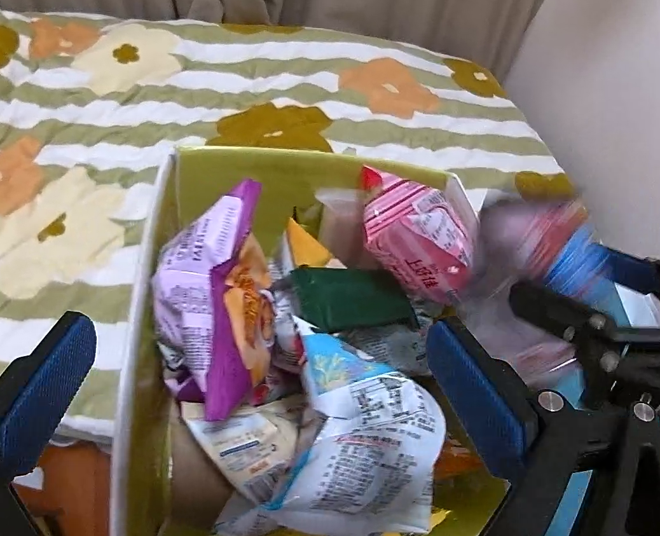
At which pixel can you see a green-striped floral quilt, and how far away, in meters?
(72, 122), 0.620 meters

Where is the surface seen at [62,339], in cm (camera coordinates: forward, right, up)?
(8.8, -7.1, -2.2)

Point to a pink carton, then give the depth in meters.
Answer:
[422,243], 0.251 meters

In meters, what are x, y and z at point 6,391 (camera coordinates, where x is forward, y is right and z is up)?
(0.064, -0.071, -0.032)

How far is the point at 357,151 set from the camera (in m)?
0.785

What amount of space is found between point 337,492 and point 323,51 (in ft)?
3.449

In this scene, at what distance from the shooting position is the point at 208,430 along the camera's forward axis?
0.219 metres

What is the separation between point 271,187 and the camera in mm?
307

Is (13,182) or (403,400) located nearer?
(403,400)

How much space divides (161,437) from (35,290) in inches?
15.09

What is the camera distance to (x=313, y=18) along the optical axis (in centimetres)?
107.8

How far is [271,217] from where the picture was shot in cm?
32.9

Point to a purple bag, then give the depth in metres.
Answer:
[219, 300], 0.192 metres

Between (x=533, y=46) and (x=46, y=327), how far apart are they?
62.11 inches

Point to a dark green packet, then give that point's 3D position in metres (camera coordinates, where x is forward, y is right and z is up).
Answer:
[352,303], at (0.241, 0.014, -0.022)

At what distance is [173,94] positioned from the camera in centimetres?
74.4

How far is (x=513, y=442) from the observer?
0.077m

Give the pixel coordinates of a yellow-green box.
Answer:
[149,262]

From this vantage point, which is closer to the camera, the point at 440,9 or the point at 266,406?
the point at 266,406

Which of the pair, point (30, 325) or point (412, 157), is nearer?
point (30, 325)

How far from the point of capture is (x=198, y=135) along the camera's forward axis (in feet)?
2.281
